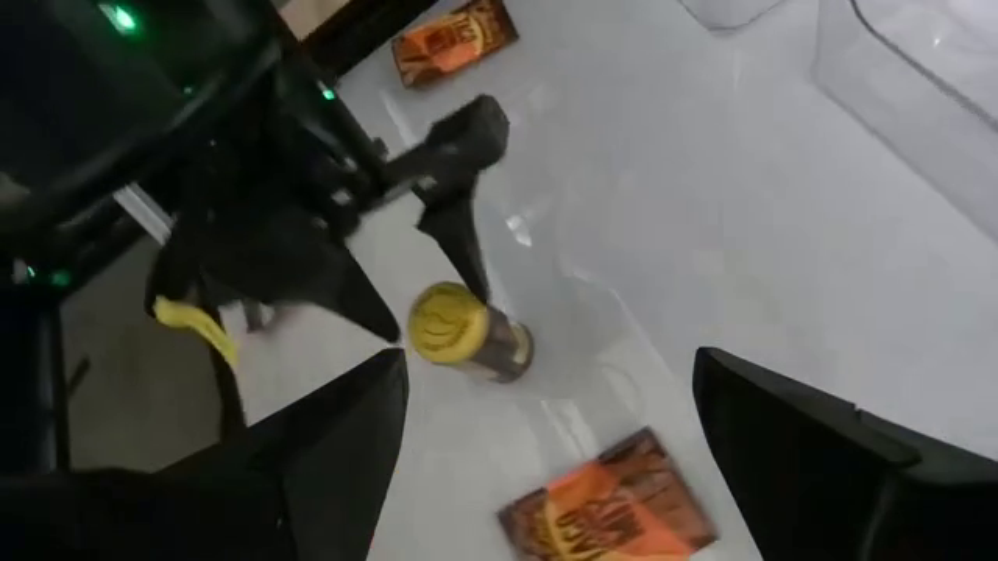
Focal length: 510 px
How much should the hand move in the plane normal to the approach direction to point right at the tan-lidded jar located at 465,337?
3.7 cm to the left and 7.8 cm down
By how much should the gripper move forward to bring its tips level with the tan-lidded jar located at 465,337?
16.8 cm
